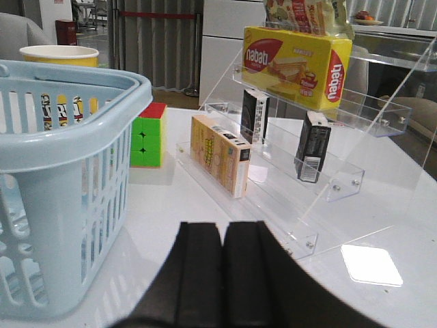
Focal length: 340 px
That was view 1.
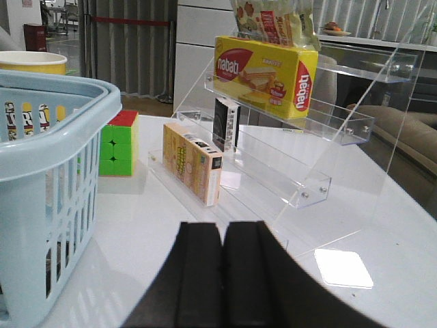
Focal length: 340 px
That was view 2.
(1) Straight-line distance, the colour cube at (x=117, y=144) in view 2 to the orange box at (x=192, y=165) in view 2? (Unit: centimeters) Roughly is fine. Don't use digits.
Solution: thirteen centimetres
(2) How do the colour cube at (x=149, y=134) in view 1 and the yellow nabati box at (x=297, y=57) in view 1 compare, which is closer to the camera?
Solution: the yellow nabati box
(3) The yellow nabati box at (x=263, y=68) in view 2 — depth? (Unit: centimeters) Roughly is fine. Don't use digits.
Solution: forty-nine centimetres
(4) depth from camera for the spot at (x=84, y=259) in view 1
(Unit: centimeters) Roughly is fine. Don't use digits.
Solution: thirty centimetres
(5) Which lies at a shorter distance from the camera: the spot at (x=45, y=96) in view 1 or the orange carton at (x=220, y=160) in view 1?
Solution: the spot at (x=45, y=96) in view 1
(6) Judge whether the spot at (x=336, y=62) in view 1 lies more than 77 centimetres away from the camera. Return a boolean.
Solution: false
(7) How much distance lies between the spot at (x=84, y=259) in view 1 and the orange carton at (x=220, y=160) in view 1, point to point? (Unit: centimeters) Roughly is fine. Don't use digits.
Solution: twenty-six centimetres
